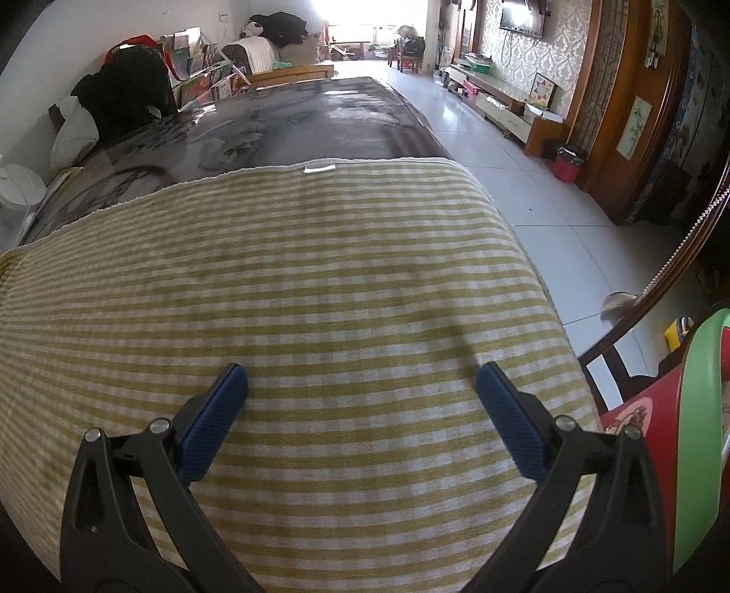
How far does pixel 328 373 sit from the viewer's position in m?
0.116

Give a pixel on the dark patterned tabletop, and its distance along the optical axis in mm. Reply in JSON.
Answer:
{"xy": [296, 118], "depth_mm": 294}

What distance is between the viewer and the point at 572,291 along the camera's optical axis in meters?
1.052

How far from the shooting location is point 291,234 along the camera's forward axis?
166 mm

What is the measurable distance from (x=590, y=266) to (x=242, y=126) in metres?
1.625

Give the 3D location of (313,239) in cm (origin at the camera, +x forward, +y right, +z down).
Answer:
(16.3, -2.9, -2.7)

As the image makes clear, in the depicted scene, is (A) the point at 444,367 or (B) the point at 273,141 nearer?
(A) the point at 444,367

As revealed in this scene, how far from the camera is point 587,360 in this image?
17.02 inches

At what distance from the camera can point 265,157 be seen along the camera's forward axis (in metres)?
0.233

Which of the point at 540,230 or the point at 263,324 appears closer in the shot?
the point at 263,324

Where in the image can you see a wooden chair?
[661, 283]

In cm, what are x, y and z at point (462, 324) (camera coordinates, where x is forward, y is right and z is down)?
(13.0, 4.9, 1.8)

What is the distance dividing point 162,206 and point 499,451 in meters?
0.287

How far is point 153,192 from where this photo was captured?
21.1cm

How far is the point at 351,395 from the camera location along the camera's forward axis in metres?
0.111

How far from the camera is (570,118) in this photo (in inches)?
58.03

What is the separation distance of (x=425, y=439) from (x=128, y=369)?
0.513ft

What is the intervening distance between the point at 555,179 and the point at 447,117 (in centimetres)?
118.9

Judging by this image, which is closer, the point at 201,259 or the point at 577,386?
the point at 577,386
